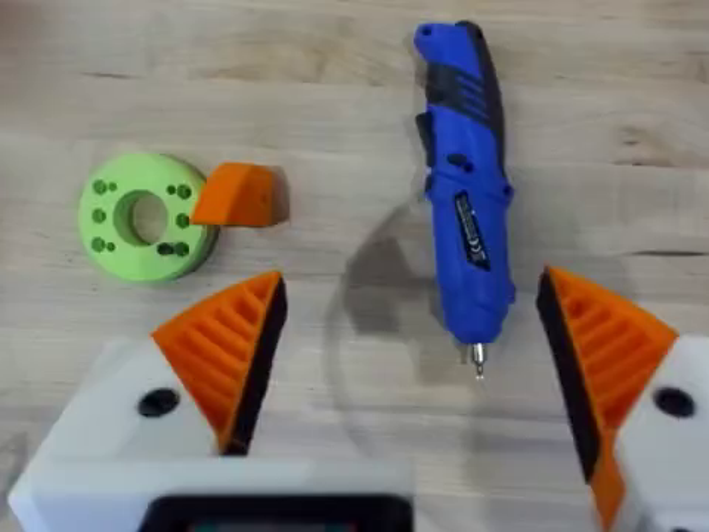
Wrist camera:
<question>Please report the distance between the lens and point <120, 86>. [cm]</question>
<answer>39.3cm</answer>
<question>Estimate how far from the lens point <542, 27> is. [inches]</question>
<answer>13.9in</answer>
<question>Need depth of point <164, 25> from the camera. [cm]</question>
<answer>38.6cm</answer>
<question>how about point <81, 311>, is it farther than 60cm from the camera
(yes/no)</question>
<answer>no</answer>
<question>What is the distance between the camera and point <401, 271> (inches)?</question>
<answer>14.8in</answer>
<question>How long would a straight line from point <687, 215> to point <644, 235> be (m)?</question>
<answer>0.032m</answer>
